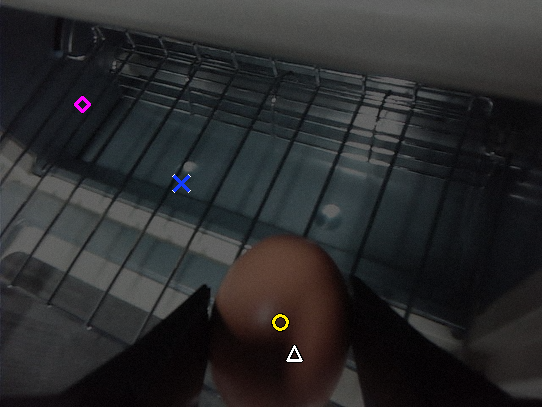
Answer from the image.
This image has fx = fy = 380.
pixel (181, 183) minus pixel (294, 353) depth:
159 millimeters
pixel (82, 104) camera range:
266 millimeters
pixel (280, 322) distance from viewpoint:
102 millimeters
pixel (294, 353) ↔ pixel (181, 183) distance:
181 millimeters
